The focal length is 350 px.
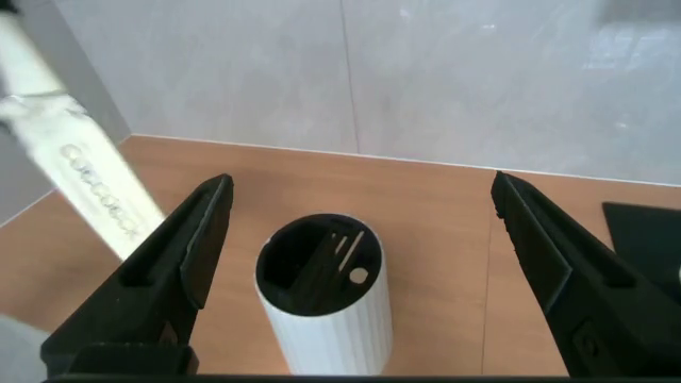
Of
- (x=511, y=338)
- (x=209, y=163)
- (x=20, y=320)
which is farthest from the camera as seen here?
(x=209, y=163)

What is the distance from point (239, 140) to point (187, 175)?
0.171 metres

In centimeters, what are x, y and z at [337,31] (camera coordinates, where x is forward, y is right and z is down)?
(68.3, -0.3, -31.5)

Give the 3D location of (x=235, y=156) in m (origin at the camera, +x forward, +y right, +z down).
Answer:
(0.968, -0.287, -0.096)

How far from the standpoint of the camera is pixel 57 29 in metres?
0.889

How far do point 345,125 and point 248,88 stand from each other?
25.9cm

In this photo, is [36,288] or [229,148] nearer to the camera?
[36,288]

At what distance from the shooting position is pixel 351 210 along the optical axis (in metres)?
0.761

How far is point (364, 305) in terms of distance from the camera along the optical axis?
1.163 feet

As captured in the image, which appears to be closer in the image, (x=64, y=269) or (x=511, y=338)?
(x=511, y=338)

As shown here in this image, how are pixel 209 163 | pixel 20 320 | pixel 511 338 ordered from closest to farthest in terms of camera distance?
pixel 511 338 < pixel 20 320 < pixel 209 163

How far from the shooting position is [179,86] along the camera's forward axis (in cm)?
94.1

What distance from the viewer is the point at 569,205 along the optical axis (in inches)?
26.59

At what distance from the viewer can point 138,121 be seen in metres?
1.103

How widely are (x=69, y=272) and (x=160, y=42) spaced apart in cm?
57.8

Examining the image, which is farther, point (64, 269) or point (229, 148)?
point (229, 148)

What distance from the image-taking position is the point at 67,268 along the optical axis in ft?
2.498

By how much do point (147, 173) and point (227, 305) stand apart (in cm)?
57.2

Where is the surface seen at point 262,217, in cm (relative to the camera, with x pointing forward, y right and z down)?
(78.0, -17.2, 5.8)

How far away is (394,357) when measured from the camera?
508 mm

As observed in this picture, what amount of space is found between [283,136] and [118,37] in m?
0.500

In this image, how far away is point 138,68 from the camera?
0.951 metres

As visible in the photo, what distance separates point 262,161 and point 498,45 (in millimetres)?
610
